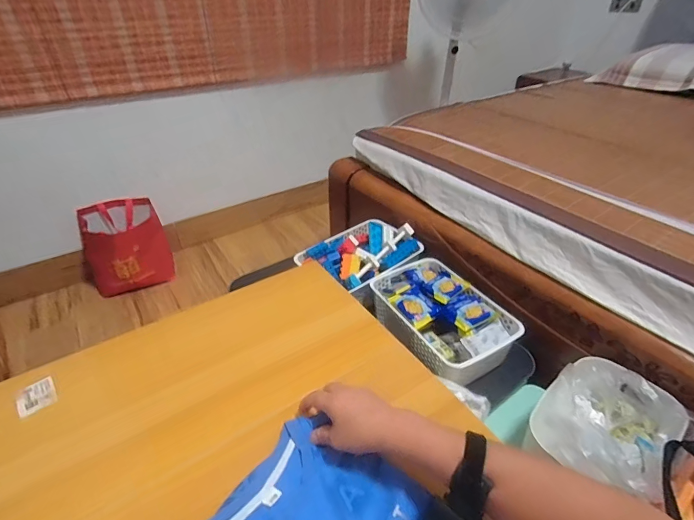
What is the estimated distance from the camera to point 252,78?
169.6cm

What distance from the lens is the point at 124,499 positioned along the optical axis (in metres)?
0.595

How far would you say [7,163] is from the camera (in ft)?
4.296

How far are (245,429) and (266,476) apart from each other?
295 mm

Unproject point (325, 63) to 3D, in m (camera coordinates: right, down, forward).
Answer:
(-0.104, -0.930, 1.828)

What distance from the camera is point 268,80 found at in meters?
1.733

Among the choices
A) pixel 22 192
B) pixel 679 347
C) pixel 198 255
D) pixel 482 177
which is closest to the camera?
pixel 679 347

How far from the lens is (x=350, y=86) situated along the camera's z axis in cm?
194.9

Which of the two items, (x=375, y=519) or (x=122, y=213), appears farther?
(x=122, y=213)

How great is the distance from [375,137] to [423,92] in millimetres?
1083

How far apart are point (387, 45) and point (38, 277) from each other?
1.862 m

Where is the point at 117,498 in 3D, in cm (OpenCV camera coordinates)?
(-34.9, 36.4, 58.9)

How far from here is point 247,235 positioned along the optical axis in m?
1.940

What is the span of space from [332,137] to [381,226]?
3.548ft

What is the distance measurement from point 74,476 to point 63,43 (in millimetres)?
1342

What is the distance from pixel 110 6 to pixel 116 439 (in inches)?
53.71

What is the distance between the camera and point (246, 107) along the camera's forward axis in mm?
1761

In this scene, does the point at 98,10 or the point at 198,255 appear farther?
the point at 198,255

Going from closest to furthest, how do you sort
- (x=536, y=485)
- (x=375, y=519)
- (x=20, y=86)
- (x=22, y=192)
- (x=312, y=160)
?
(x=536, y=485) → (x=375, y=519) → (x=20, y=86) → (x=22, y=192) → (x=312, y=160)

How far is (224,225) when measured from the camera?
6.276 ft

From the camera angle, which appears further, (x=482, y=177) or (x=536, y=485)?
(x=482, y=177)

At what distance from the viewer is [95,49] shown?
4.285ft

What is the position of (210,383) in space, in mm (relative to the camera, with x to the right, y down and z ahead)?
(-267, 243, 760)
